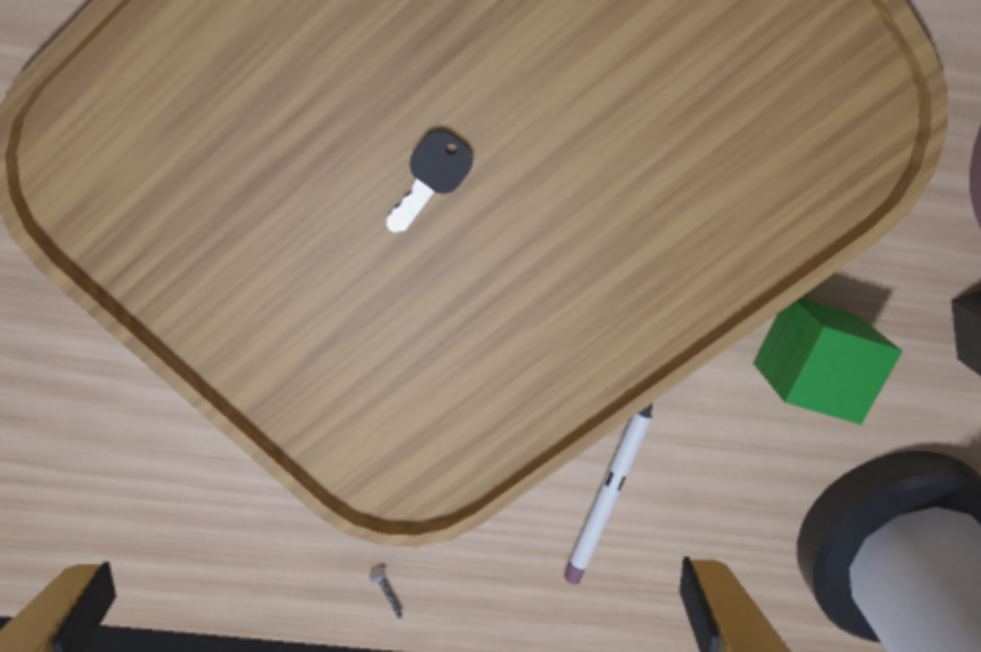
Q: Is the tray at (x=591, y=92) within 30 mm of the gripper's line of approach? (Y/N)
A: N
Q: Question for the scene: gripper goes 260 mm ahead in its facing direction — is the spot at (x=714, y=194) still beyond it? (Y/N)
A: N
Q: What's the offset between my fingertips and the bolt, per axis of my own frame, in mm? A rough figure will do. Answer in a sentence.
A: Getting the fingertips onto the bolt requires moving 30 mm to the left, 166 mm down and 183 mm forward.
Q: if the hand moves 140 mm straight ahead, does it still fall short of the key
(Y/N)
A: Y
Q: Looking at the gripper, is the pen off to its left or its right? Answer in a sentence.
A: With the gripper as reference, the pen sits to the right.
